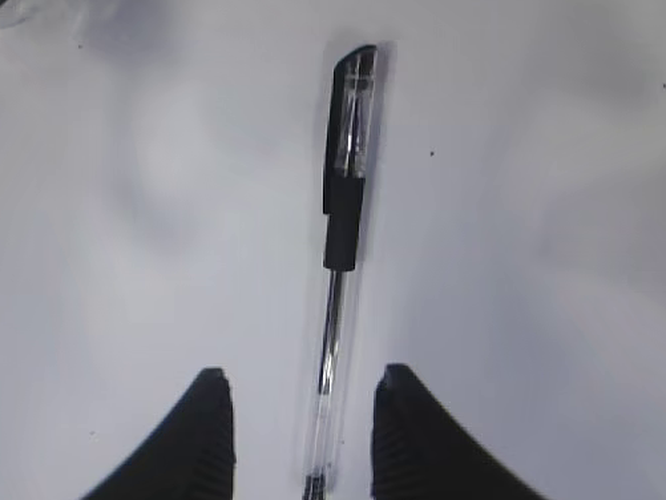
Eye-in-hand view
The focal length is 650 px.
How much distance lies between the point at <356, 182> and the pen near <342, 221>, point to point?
1.3 cm

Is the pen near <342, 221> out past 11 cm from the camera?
Yes

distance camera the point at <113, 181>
21.9 cm

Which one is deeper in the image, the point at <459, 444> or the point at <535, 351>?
The point at <535, 351>

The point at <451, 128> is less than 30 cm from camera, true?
Yes

